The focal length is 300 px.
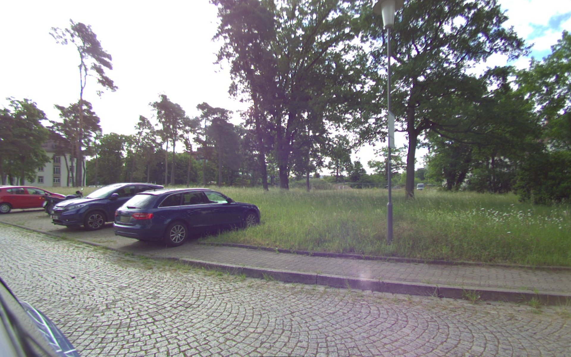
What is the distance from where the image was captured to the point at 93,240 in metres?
8.53

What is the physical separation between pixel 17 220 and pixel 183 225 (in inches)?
415

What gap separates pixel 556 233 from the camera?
624 cm

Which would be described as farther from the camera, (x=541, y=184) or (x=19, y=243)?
(x=541, y=184)

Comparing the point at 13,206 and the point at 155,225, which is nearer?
the point at 155,225

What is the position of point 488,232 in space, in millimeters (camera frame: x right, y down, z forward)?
(4417, 1132, 6312)

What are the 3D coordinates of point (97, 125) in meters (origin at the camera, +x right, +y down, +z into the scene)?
(-37.47, -10.30, 60.45)

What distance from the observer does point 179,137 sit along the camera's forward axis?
67148 millimetres

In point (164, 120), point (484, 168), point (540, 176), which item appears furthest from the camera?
point (164, 120)

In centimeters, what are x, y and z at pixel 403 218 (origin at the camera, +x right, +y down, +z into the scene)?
(311, 101, 751)

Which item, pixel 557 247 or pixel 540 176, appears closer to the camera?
pixel 557 247

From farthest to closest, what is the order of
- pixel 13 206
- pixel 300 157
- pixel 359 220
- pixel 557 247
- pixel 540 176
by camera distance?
pixel 300 157 > pixel 540 176 > pixel 13 206 > pixel 359 220 > pixel 557 247

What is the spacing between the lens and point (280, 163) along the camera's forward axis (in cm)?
3276

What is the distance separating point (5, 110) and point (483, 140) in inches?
3047

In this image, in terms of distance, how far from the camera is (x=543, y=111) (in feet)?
102

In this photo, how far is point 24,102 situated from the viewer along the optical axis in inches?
2357

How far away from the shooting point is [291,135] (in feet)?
118

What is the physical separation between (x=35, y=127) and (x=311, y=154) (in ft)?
204

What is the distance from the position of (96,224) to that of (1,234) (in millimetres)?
2631

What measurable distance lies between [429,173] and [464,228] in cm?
4270

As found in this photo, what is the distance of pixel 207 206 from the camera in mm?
8409

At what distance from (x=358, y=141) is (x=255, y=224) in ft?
50.0

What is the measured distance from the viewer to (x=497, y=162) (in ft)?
127
